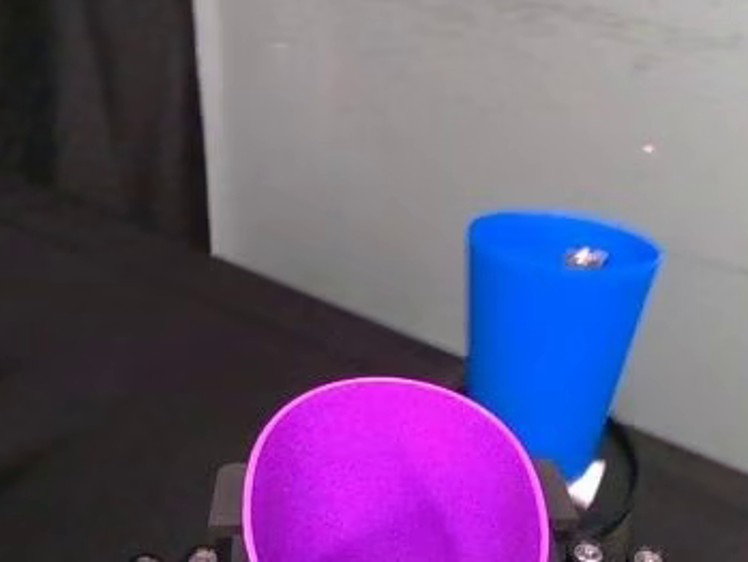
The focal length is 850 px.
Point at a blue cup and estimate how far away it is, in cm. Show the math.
Location: (558, 327)
Edges: (468, 329), (621, 371)
Span in the image = sqrt((621 - 468)^2 + (371 - 329)^2) = 159 px
Physical span ≈ 5.0 cm
Distance = focal length * physical span / span in the image = 850 * 5.0 / 159 = 26.7 cm
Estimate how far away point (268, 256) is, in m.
1.066
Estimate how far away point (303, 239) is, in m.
1.014
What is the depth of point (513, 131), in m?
0.779
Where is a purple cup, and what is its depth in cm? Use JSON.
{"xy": [393, 530], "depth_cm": 17.1}
